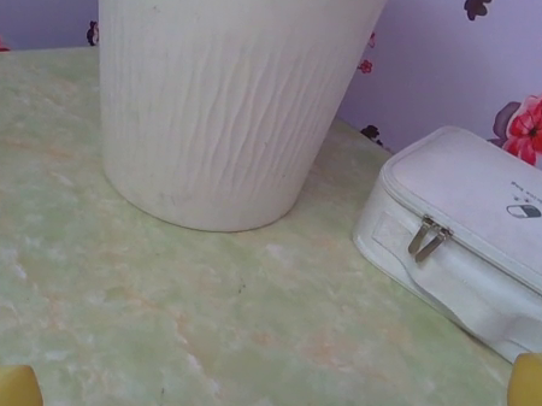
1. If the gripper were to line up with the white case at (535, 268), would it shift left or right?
Right
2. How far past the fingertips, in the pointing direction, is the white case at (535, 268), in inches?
Approx. 9.7 in
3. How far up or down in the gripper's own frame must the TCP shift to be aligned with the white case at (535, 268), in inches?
Down by 5.3 in
